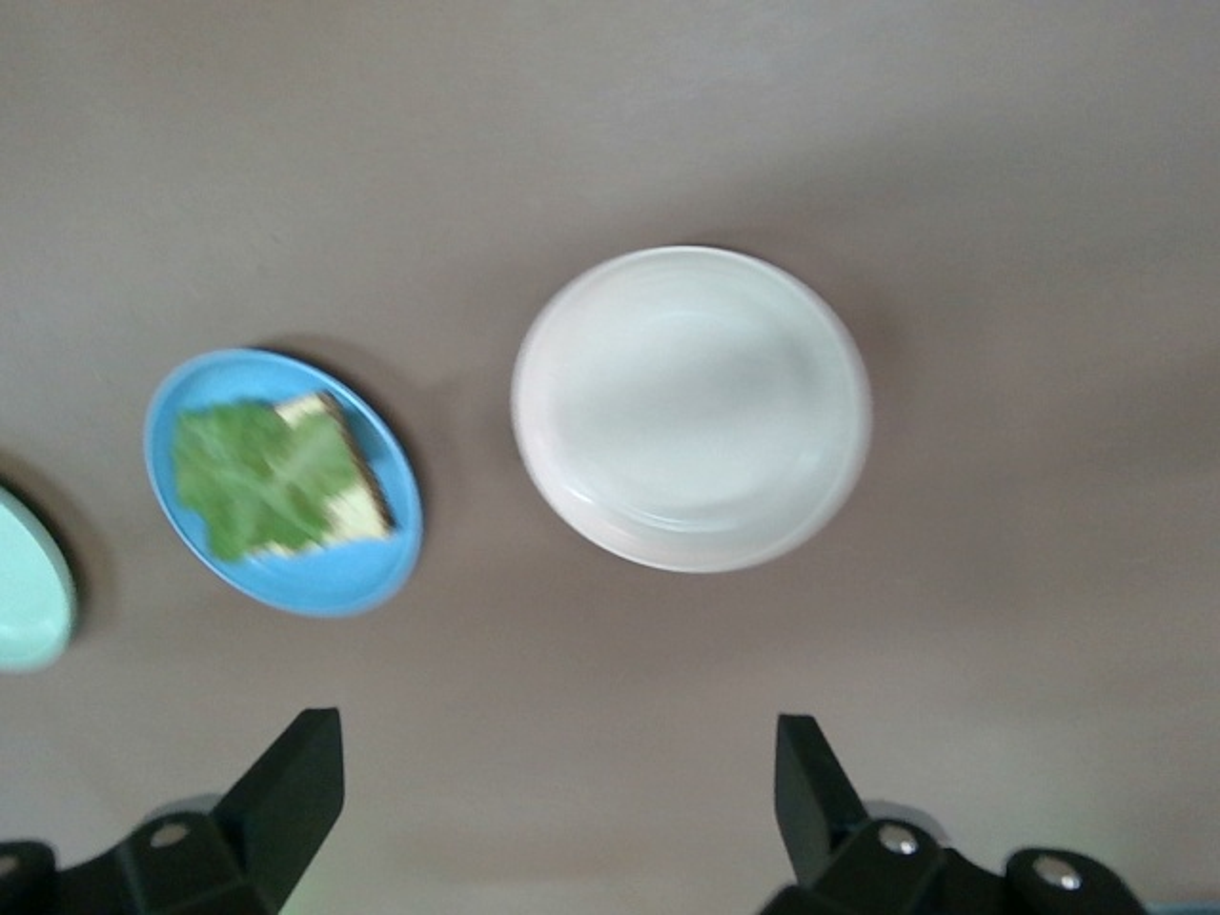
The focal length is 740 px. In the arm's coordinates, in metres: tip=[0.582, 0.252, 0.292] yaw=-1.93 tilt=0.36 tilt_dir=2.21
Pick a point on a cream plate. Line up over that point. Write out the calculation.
Cream plate: pixel (691, 410)
Spot straight below the gripper: (690, 365)
Offset right in the image ≈ 0.001 m
Offset up in the image ≈ -0.028 m
Image right, in the arm's axes = (cos(yaw), sin(yaw)) = (cos(-1.93), sin(-1.93)) = (-0.352, -0.936)
Image up, in the arm's axes = (-sin(yaw), cos(yaw)) = (0.936, -0.352)
Move = offset right · image right + offset up · image up = 0.001 · (-0.352, -0.936) + (-0.028) · (0.936, -0.352) = (-0.027, 0.009) m
Target = tip + move = (0.582, 0.252) + (-0.027, 0.009) = (0.555, 0.261) m
Distance to move = √((-0.027)² + 0.009²) = 0.028 m
Already lined up (within 0.02 m)? 0.028 ≥ 0.02, so no
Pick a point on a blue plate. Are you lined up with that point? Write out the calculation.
Blue plate: pixel (284, 580)
Spot straight below the gripper: (690, 365)
Offset right in the image ≈ -0.285 m
Offset up in the image ≈ -0.170 m
Image right, in the arm's axes = (cos(yaw), sin(yaw)) = (cos(-1.93), sin(-1.93)) = (-0.352, -0.936)
Image up, in the arm's axes = (-sin(yaw), cos(yaw)) = (0.936, -0.352)
Move = offset right · image right + offset up · image up = -0.285 · (-0.352, -0.936) + (-0.170) · (0.936, -0.352) = (-0.059, 0.327) m
Target = tip + move = (0.582, 0.252) + (-0.059, 0.327) = (0.523, 0.579) m
Distance to move = √((-0.059)² + 0.327²) = 0.332 m
Lined up (within 0.02 m)? 0.332 ≥ 0.02, so no
